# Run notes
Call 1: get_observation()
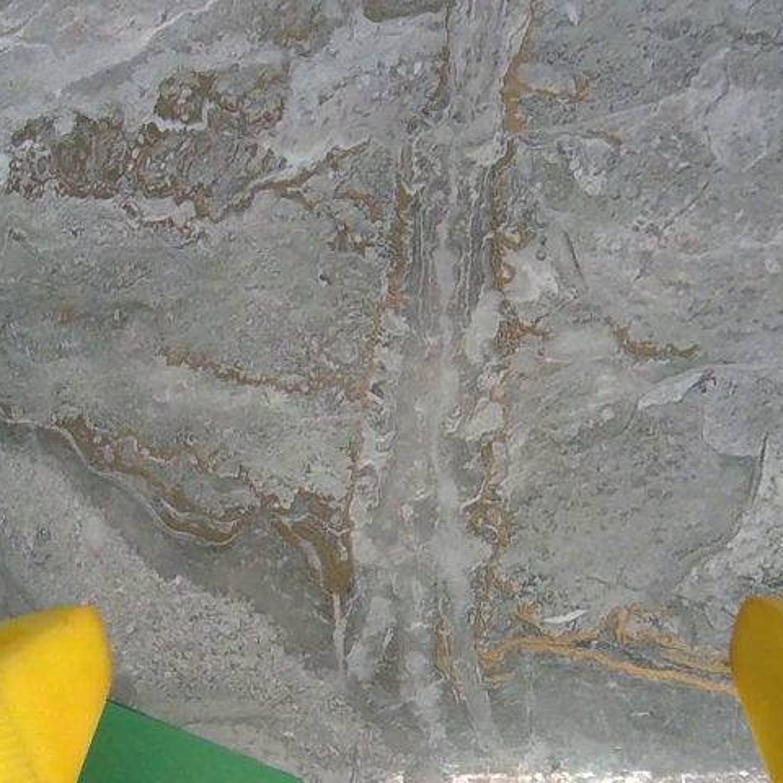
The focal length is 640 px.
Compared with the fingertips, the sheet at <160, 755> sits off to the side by 0.08 m left.
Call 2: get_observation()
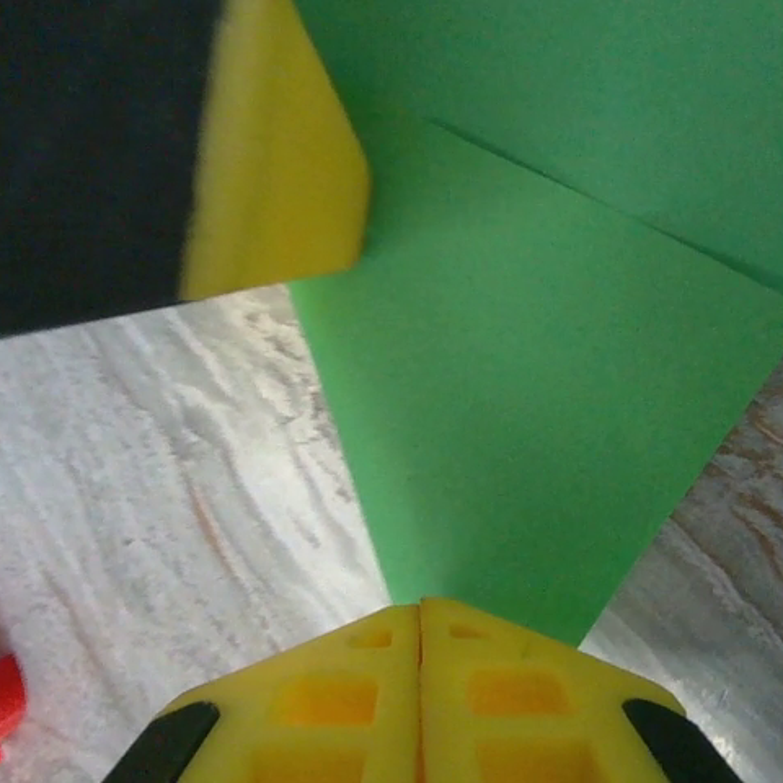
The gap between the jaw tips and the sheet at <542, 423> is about 0.04 m.
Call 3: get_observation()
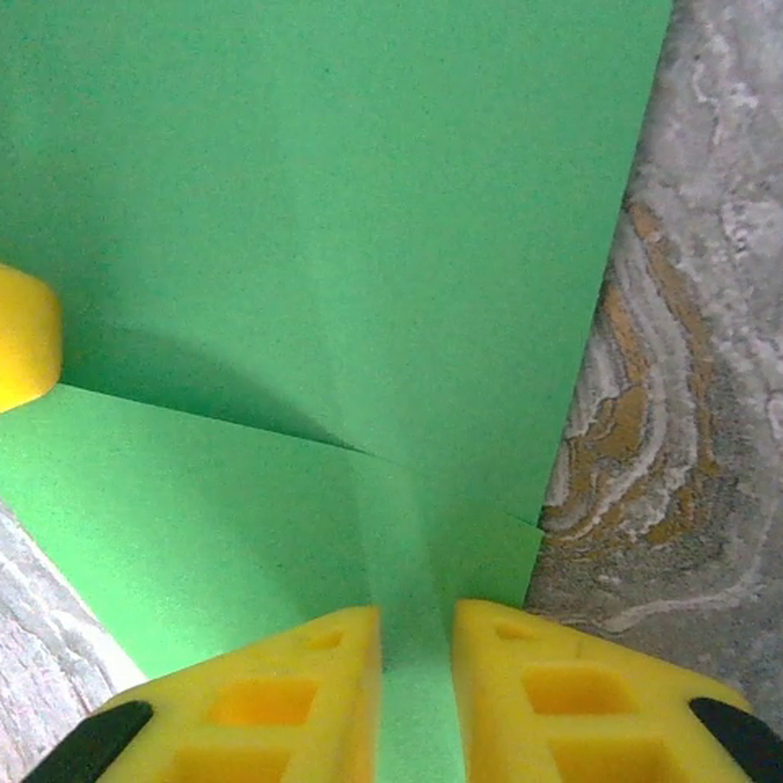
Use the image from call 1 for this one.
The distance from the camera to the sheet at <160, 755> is 0.21 m.
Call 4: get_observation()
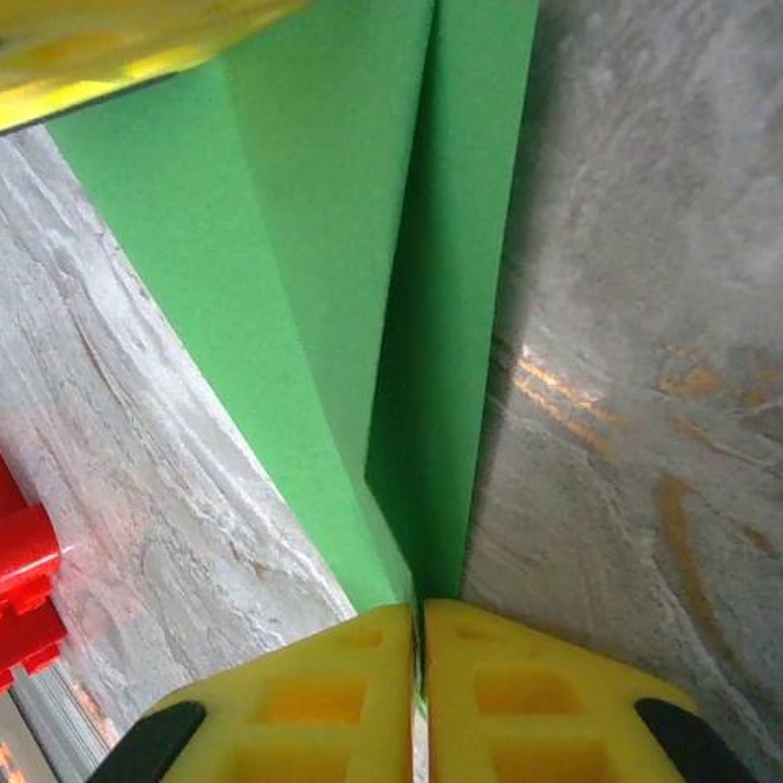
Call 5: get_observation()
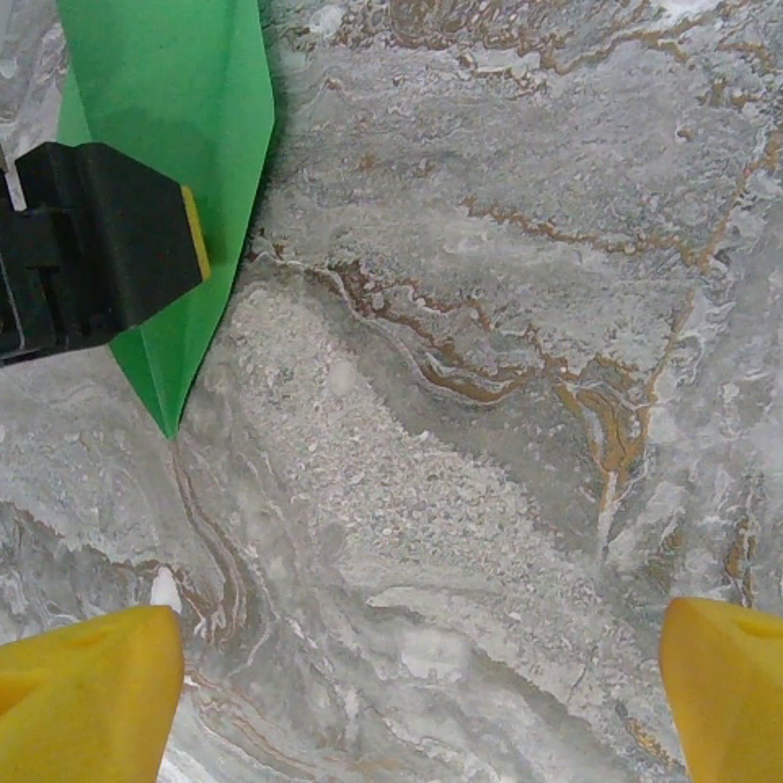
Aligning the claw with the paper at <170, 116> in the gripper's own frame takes 0.10 m left and 0.06 m up.
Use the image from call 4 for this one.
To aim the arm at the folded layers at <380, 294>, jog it 0.01 m left and 0.05 m up.
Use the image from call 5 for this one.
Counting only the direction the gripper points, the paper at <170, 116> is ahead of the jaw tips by 0.21 m.
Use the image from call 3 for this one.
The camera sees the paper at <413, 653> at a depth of 0.10 m.
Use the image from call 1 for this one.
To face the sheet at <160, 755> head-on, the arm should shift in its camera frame down.
